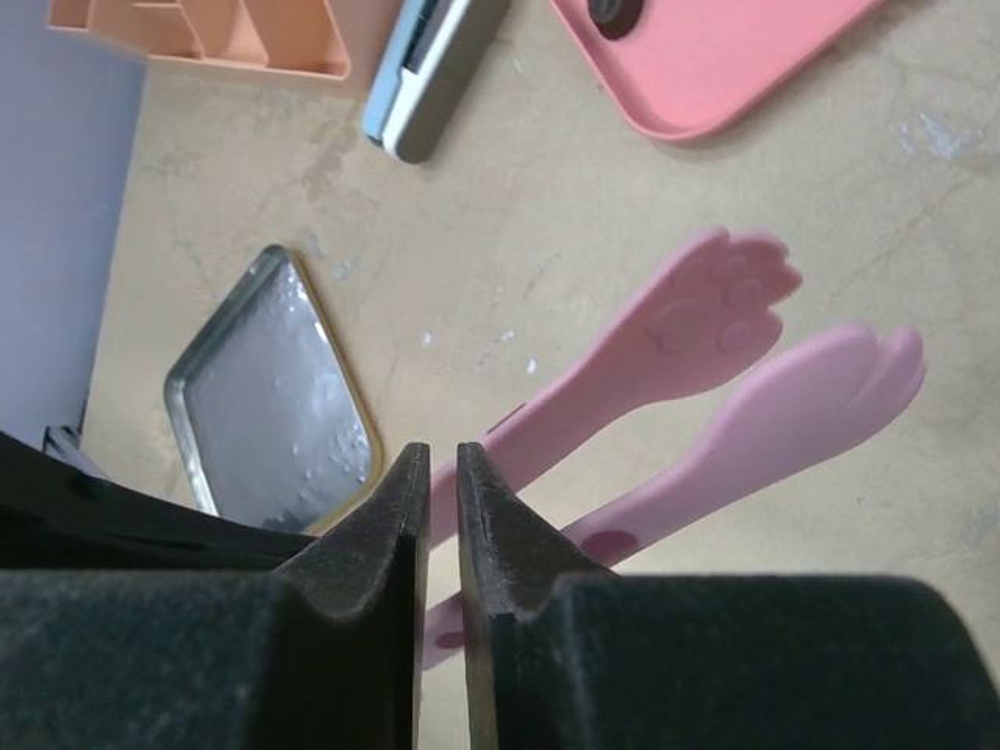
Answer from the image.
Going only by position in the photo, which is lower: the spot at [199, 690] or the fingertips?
the spot at [199, 690]
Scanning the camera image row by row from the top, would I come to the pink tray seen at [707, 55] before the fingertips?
yes
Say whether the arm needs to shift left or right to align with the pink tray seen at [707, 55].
right
